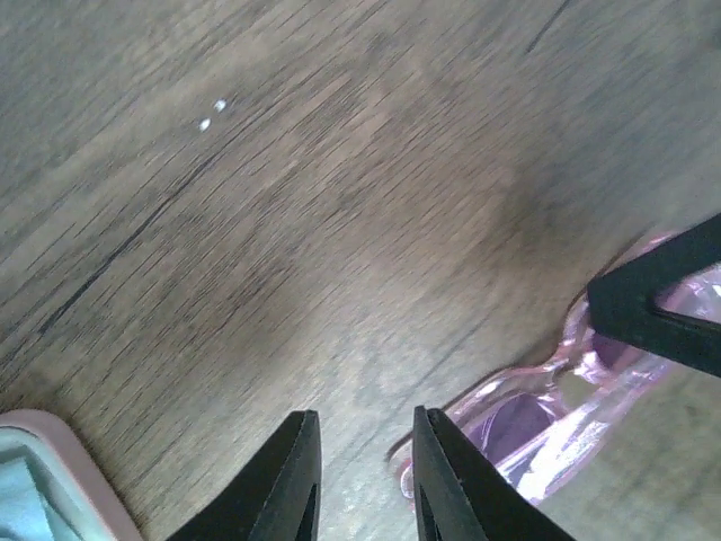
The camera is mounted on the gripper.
Tell me how far the end effector's fingertips are from the pale blue cloth seen at (x=28, y=519). Answer in inches. Roughly is fine. Just the number.

4

